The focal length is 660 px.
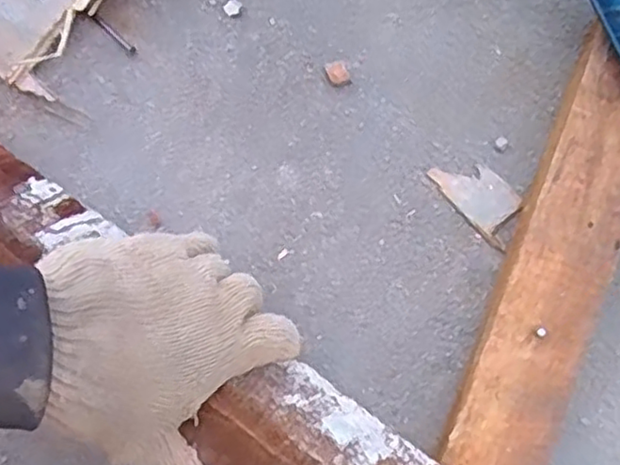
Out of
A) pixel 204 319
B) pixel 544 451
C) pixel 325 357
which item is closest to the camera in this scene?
pixel 204 319

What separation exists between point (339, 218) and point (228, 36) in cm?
14.3

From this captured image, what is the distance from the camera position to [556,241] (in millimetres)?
373

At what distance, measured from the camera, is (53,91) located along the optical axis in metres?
0.438

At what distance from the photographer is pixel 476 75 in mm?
426

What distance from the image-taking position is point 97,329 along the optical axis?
285mm

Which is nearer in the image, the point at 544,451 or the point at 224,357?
the point at 224,357

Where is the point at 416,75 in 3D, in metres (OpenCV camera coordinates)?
(0.069, -0.102, 0.429)

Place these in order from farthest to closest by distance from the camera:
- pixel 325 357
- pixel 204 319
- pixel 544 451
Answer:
pixel 325 357 > pixel 544 451 > pixel 204 319

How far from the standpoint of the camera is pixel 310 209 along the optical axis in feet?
1.376

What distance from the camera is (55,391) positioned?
27.3cm

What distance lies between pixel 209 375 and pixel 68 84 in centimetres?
24.1

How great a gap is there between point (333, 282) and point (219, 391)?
125mm

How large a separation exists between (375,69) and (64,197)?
207mm

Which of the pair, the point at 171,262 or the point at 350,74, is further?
the point at 350,74

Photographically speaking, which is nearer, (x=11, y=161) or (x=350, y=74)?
(x=11, y=161)

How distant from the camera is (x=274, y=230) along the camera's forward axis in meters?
0.420

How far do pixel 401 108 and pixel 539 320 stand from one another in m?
0.158

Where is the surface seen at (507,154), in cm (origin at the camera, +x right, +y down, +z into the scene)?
(12.5, -4.9, 41.5)

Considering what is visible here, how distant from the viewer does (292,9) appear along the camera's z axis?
1.436 ft

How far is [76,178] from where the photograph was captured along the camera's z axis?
434 millimetres

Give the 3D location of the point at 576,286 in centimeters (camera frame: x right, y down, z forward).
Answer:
(15.0, 3.1, 37.0)

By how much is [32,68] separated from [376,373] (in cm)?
29.3
